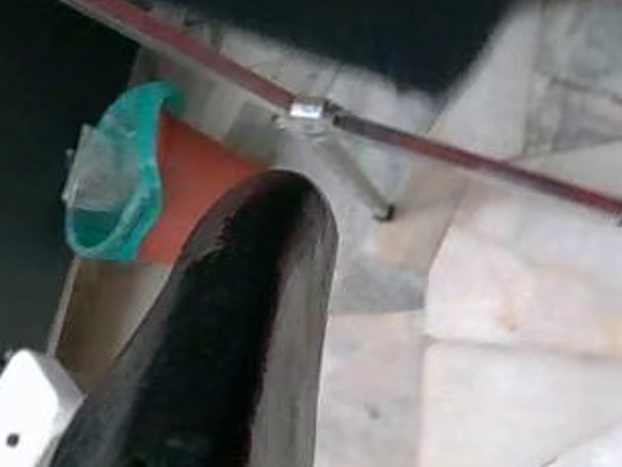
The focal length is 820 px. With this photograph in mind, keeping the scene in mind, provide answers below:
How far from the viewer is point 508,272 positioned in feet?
3.071

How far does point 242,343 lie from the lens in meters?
0.066

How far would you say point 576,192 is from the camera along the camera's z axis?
892 millimetres

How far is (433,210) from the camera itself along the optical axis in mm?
1088

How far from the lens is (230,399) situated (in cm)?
6.3

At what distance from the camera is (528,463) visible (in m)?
0.829

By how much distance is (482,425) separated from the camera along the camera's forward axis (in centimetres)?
89.4
